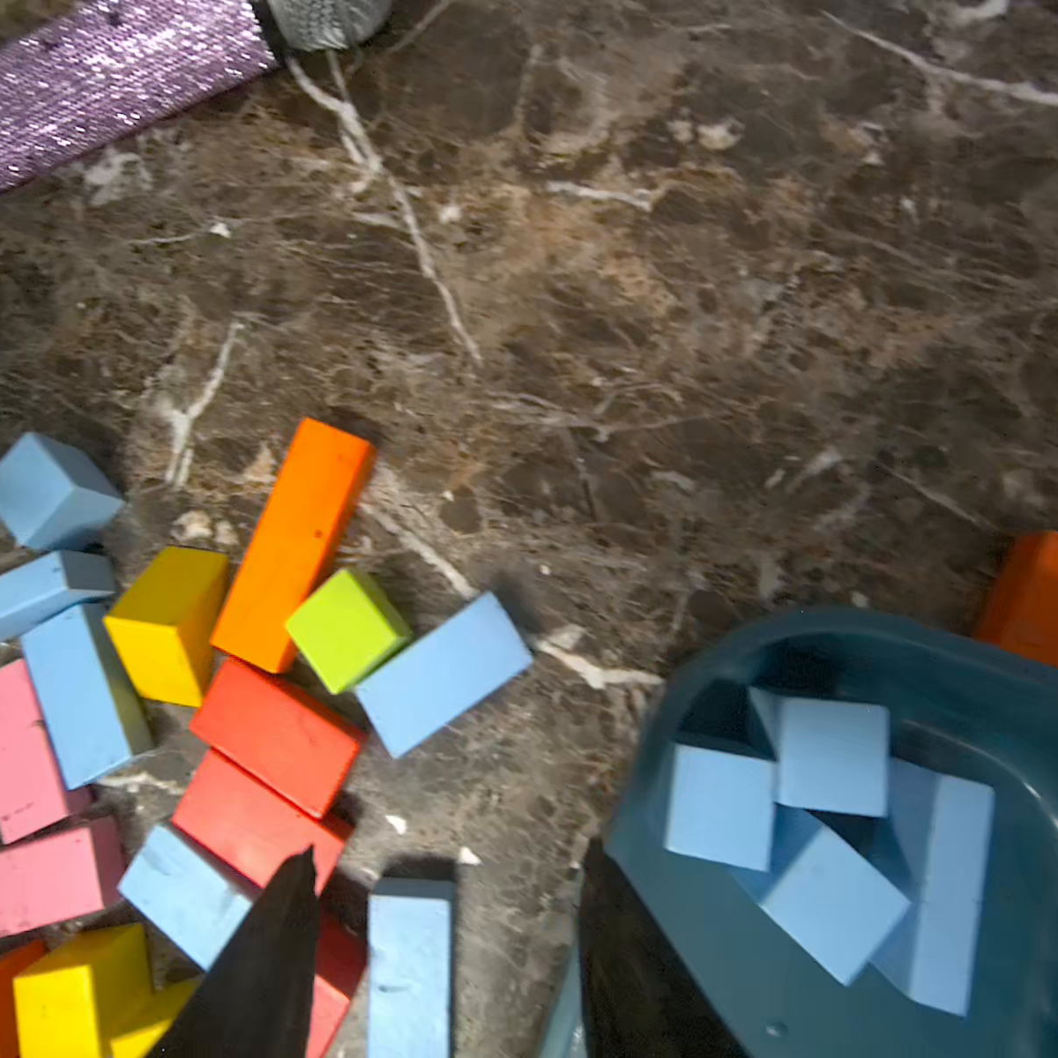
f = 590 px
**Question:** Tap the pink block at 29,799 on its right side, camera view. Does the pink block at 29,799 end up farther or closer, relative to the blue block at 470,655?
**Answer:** farther

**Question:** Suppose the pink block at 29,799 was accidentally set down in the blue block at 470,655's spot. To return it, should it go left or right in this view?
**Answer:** left

